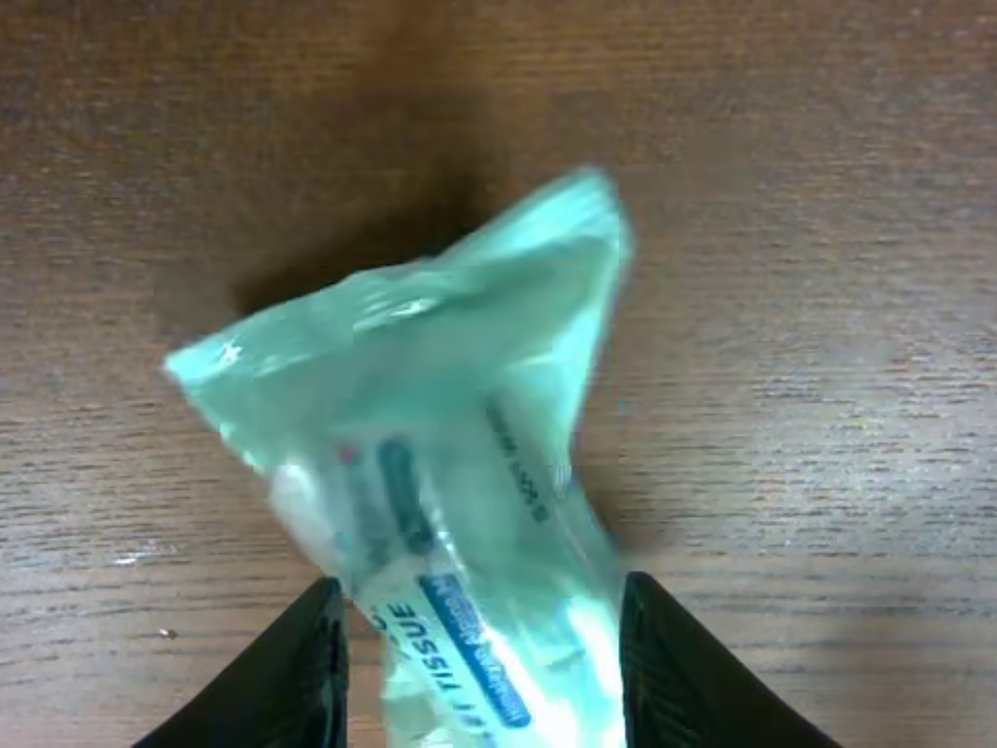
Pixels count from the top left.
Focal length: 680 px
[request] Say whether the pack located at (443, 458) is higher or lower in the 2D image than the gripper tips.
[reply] Higher.
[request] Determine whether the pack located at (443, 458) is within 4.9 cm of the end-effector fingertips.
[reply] Yes.
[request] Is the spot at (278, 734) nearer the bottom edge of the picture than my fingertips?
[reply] Yes.
